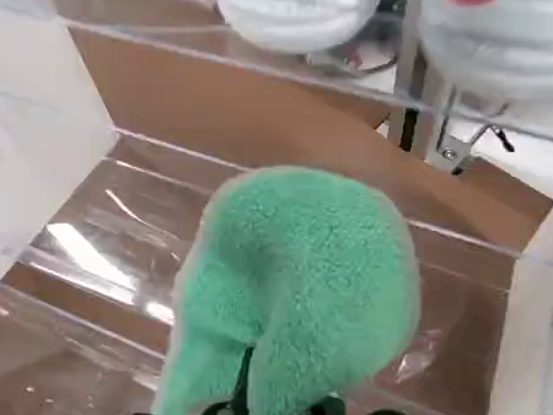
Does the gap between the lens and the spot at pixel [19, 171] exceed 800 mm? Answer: No.
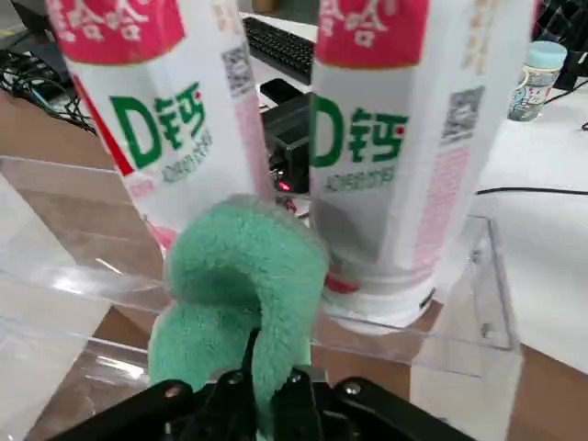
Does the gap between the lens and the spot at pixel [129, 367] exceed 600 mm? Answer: No.
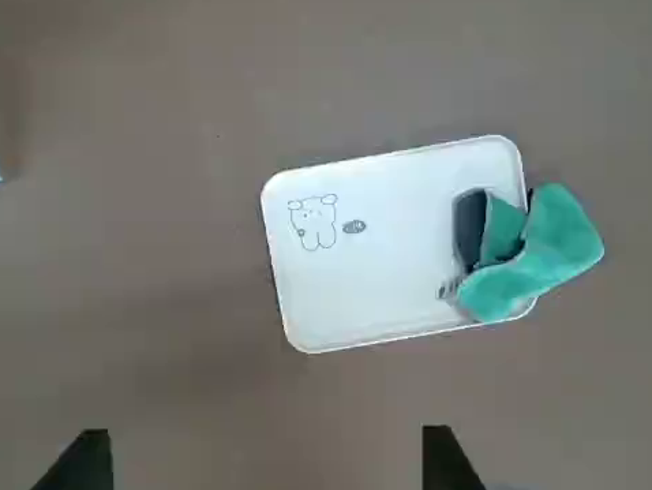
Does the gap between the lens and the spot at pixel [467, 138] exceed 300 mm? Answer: Yes.
